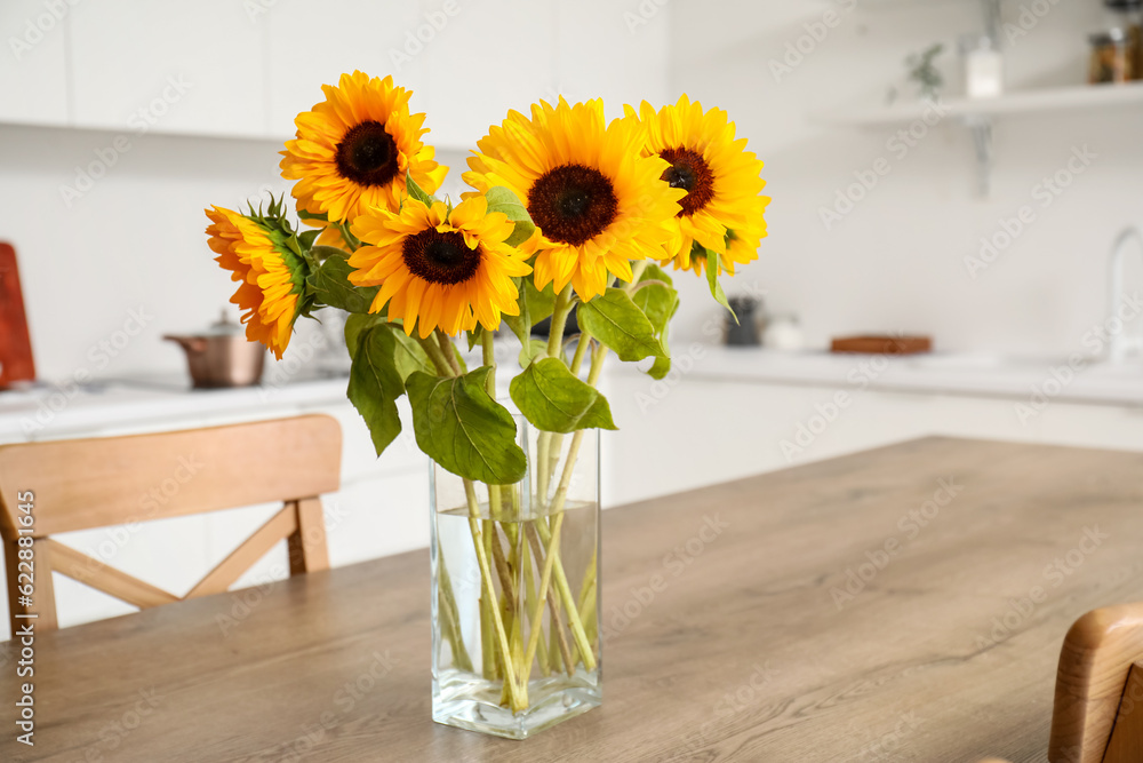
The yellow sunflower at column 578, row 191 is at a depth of 44.7 in.
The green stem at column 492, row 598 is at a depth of 47.9 in.
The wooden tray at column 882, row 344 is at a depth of 169.3 in.
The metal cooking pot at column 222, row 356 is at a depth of 133.8 in.
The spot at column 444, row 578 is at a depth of 49.0 in.
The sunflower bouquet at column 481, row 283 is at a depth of 43.5 in.
